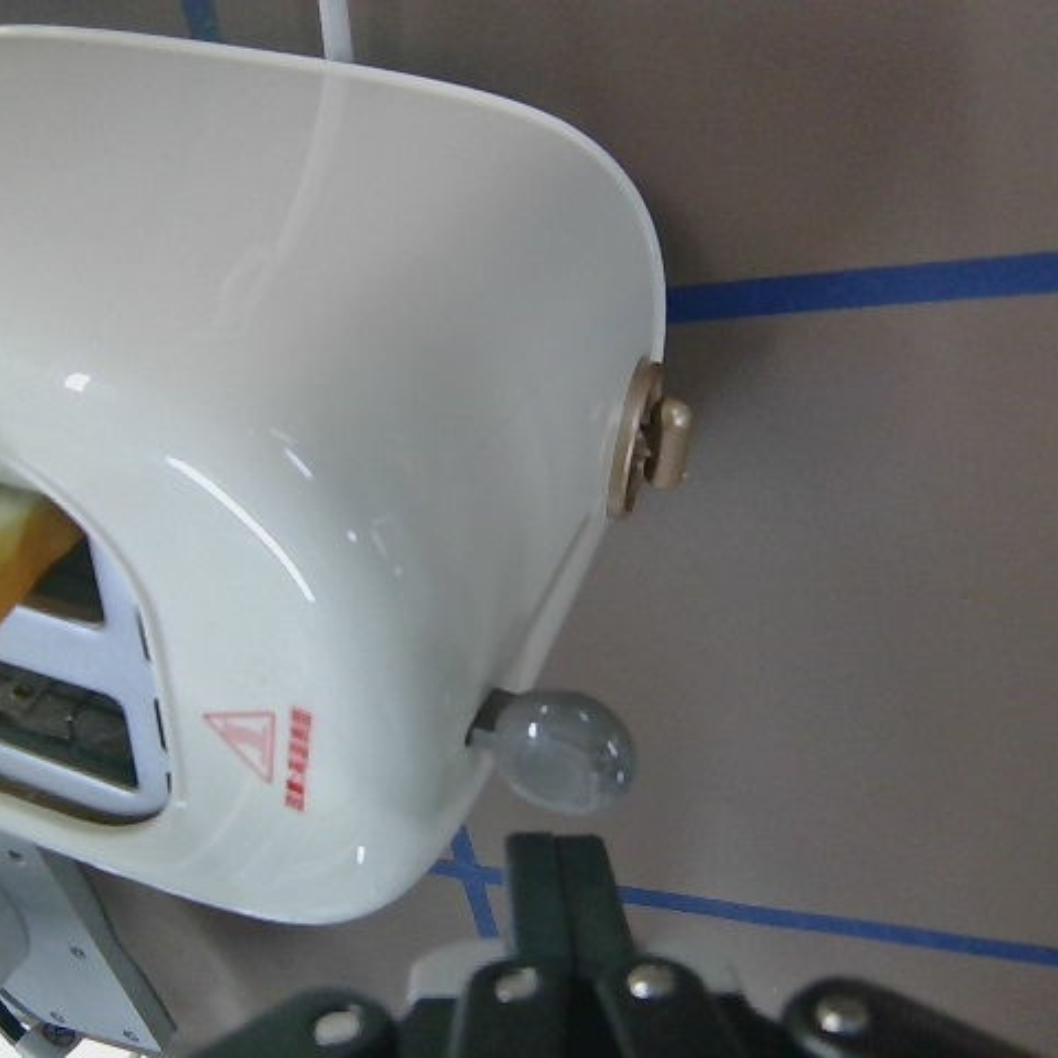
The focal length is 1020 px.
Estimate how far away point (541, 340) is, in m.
0.192
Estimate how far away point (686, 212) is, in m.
0.255
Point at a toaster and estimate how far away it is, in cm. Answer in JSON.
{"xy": [309, 325], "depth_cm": 15.6}
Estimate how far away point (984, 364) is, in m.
0.251
